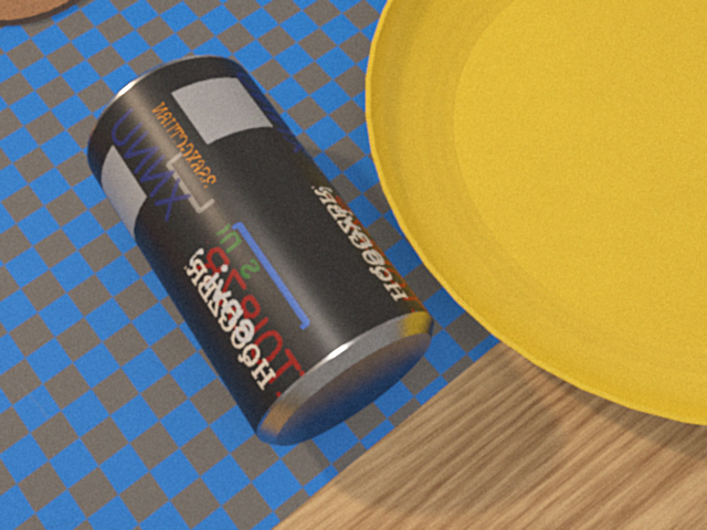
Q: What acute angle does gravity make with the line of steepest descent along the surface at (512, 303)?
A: 63°
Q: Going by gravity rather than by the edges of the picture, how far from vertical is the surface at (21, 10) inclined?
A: 90°
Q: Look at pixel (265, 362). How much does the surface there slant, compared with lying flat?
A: 38°
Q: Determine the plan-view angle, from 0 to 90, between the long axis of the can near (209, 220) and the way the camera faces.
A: 33°
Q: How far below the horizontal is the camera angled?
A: 66°
